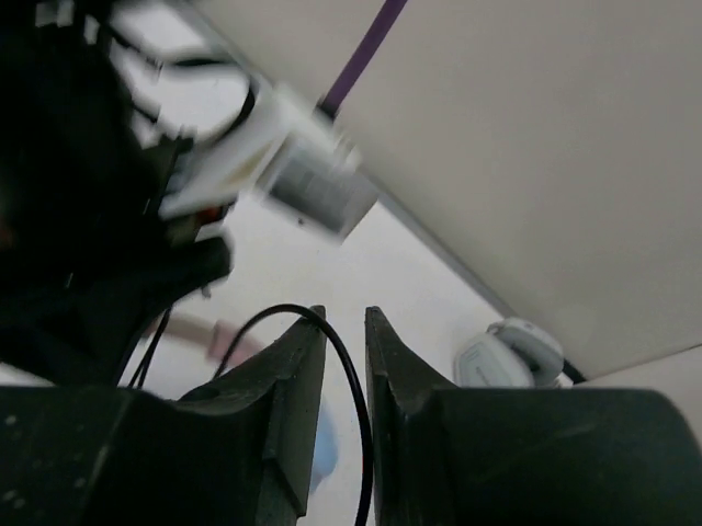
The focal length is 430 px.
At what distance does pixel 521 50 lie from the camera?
0.519 metres

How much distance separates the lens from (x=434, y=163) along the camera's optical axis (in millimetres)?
668

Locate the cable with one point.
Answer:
(363, 422)

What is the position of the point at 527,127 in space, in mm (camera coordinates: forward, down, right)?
(569, -176, 221)

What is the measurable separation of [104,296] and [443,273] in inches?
23.05

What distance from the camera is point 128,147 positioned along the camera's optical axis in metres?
0.149

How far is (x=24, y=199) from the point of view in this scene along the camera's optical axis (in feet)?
0.478

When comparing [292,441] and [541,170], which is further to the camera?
[541,170]

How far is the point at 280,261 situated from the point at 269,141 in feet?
1.342

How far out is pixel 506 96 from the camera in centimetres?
56.0

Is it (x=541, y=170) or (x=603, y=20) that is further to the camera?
(x=541, y=170)

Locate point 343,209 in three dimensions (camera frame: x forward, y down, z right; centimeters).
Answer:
(16.0, -1.9, -0.6)

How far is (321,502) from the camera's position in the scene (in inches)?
17.11

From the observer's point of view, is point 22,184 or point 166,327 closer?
point 22,184

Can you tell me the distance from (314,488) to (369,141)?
506 mm

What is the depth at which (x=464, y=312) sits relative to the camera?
681mm

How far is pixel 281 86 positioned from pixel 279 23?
3.76 inches

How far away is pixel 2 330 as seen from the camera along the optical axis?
0.157m
